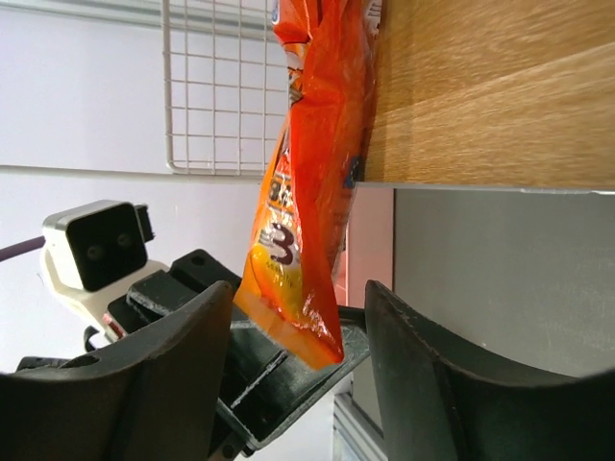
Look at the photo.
[request] From fingertips to the small crinkled orange foil pouch at x=328, y=37, what's the distance?
A. 264 mm B. 88 mm C. 152 mm D. 459 mm
[reply] B
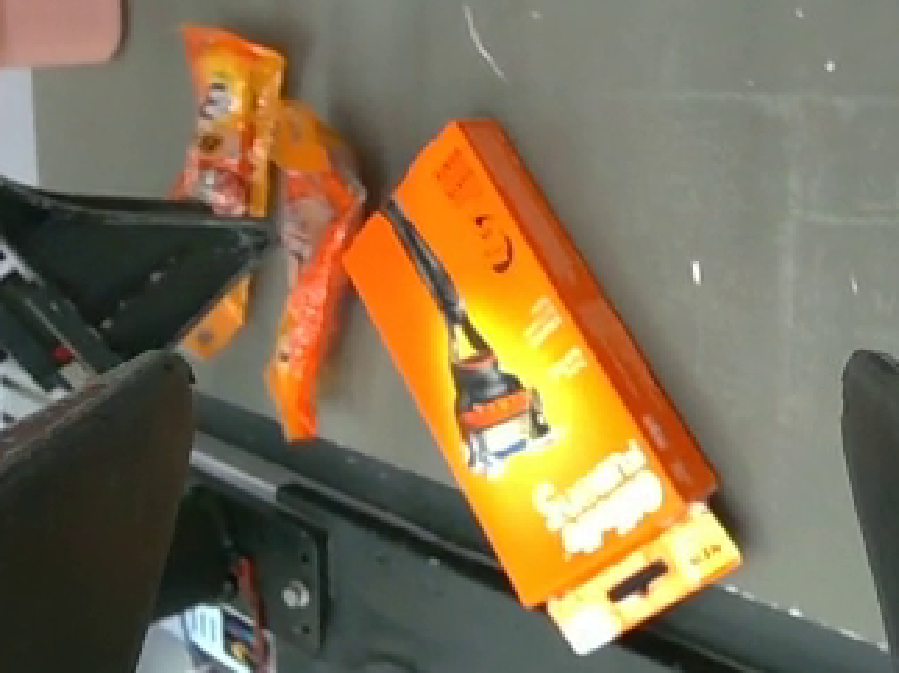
[request] From fingertips to the long orange box at x=583, y=474, what's the distance?
A. 94 mm B. 279 mm C. 162 mm D. 55 mm
[reply] B
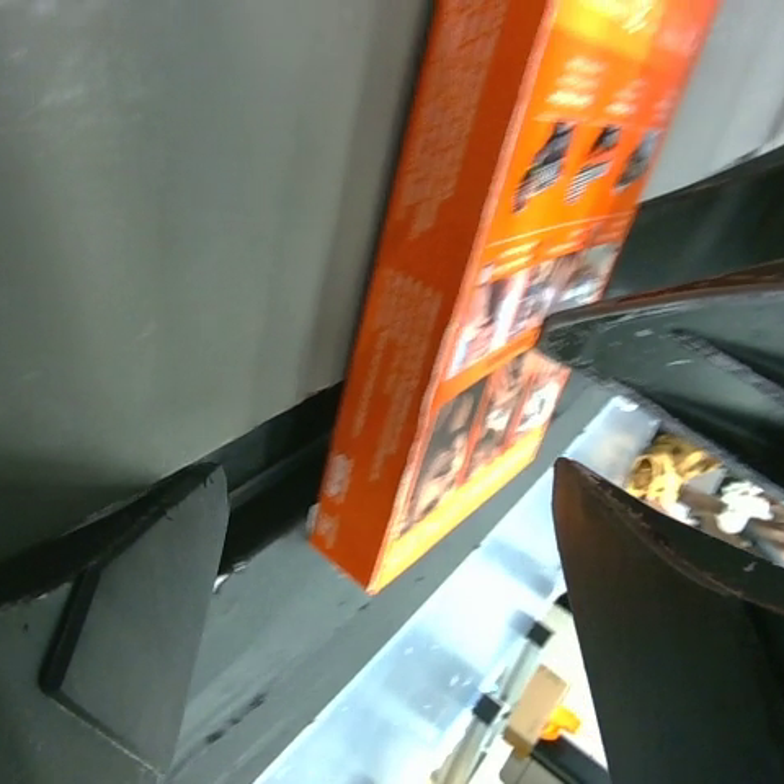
[request] From fingertips to the box at x=546, y=102, what's the distance?
A. 85 mm B. 18 mm C. 51 mm D. 30 mm
[reply] A
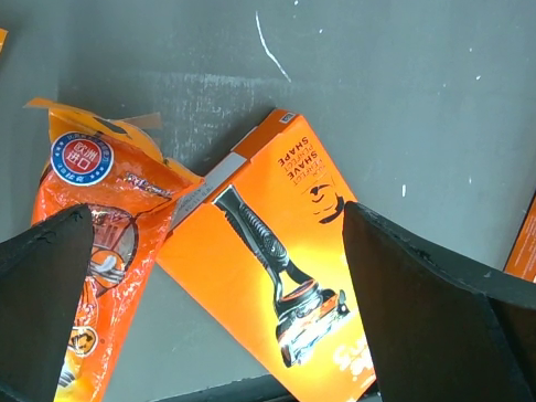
[request] From fingertips to the long orange box at x=255, y=249, what's the distance?
A. 35 mm B. 172 mm C. 78 mm
[reply] C
